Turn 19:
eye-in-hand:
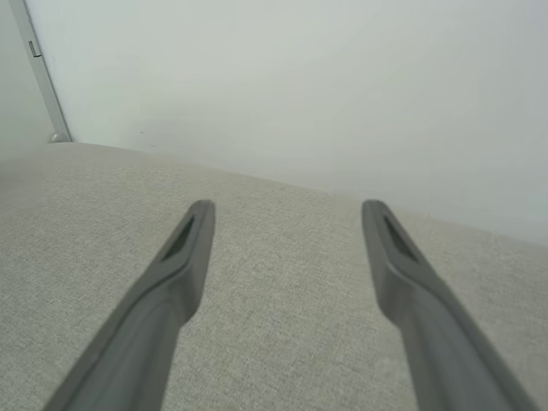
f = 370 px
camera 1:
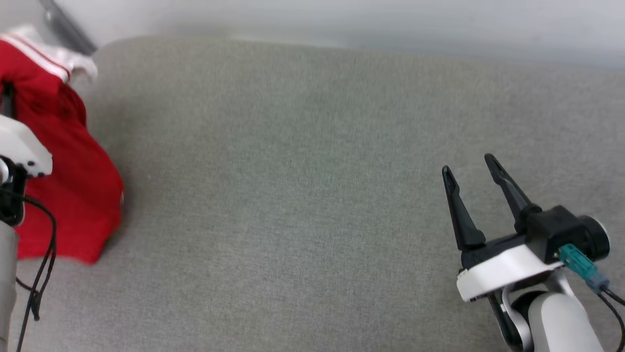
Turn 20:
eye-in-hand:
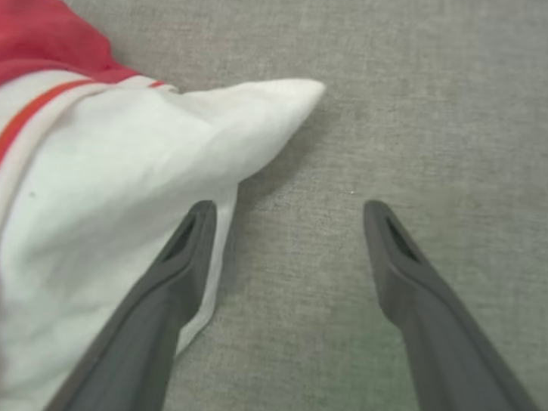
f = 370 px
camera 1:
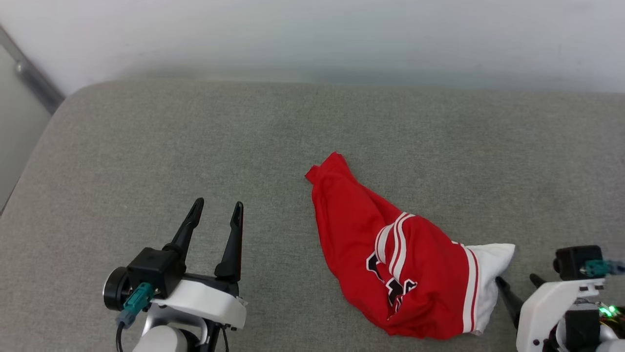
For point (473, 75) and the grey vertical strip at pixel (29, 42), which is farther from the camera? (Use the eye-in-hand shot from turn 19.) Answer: The grey vertical strip at pixel (29, 42).
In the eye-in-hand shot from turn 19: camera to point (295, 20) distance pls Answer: 520 millimetres.
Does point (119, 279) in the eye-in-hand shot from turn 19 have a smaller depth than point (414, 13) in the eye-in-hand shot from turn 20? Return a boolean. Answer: False
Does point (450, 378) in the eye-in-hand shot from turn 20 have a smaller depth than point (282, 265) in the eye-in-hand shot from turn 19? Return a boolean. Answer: True
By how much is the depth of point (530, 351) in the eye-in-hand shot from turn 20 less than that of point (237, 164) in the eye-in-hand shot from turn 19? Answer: 587 millimetres.
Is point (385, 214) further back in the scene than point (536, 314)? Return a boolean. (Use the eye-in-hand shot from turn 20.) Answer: False
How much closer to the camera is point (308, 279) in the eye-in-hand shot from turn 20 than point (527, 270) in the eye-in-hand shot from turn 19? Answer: 168 millimetres.
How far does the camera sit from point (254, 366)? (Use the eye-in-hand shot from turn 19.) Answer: 230 millimetres.
